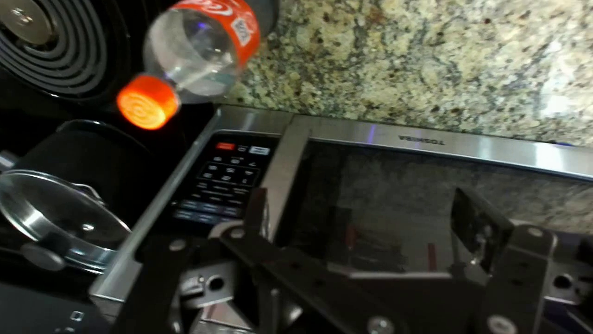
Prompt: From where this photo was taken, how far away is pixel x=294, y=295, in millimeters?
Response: I'd estimate 82 millimeters.

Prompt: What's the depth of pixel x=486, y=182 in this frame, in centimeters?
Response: Somewhere near 33.9 centimeters.

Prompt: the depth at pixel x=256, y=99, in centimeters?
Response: 45.3 centimeters, roughly.

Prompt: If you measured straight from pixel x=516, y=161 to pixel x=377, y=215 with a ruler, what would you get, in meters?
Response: Approximately 0.168 meters.

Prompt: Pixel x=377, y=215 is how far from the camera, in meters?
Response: Approximately 0.309 meters.

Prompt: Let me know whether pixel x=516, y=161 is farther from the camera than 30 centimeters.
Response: Yes

